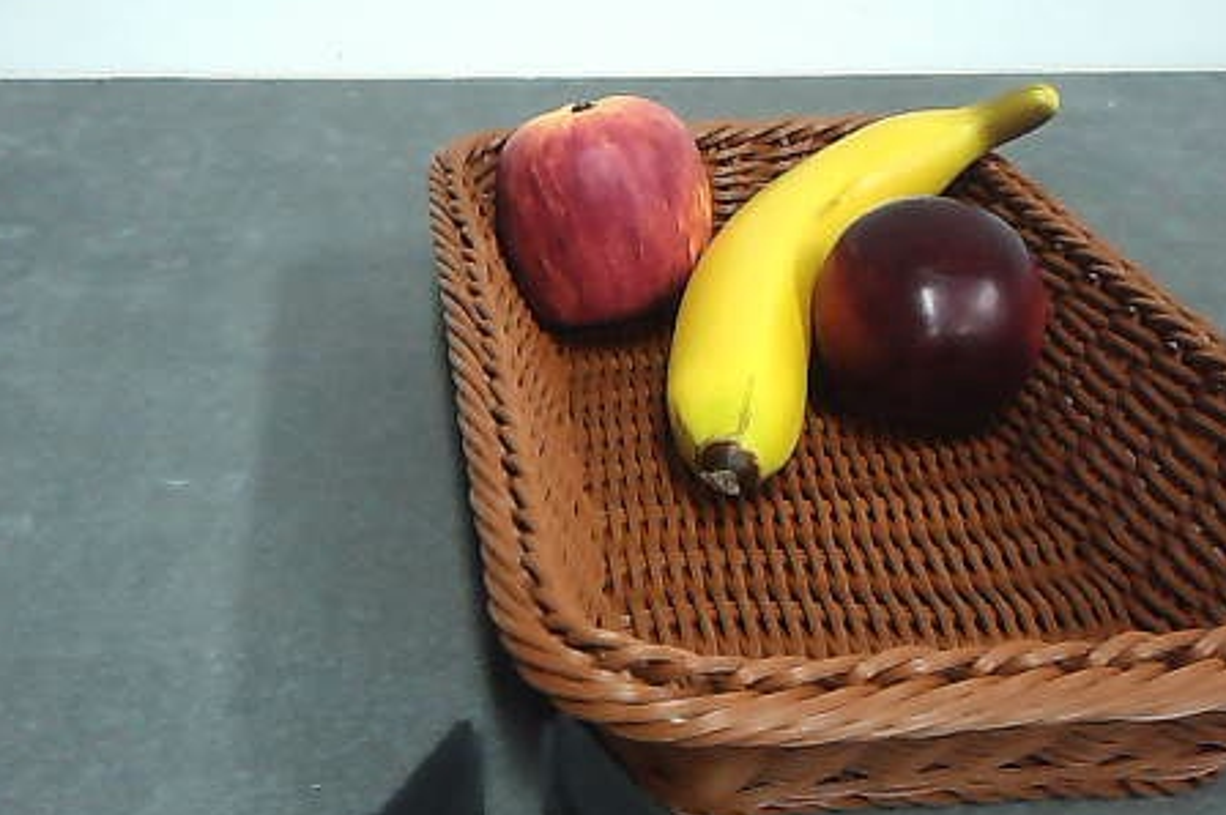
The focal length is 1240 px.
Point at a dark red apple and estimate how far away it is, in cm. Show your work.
Pixel: (600, 181)
Endpoints: (577, 102), (631, 317)
Size in the image = sqrt((631 - 577)**2 + (317 - 102)**2) = 222 px
Actual size ~ 7.1 cm
Depth = focal length * actual size / size in the image = 1240 * 7.1 / 222 = 39.7 cm
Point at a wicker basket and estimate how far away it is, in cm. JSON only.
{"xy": [1093, 594], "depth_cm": 31.5}
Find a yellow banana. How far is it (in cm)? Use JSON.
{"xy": [742, 335], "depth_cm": 34.6}
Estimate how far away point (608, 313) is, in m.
0.405
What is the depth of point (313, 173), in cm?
57.8
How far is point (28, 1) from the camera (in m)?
0.667
